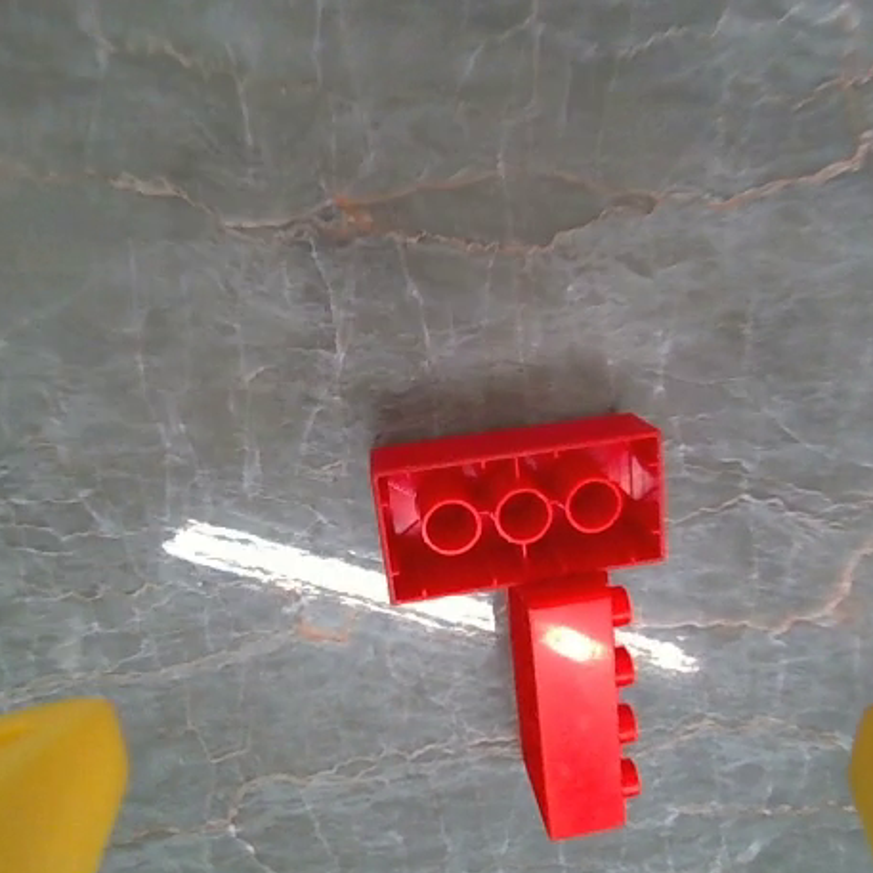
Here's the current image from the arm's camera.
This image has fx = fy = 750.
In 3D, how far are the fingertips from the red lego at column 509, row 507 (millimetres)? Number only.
84
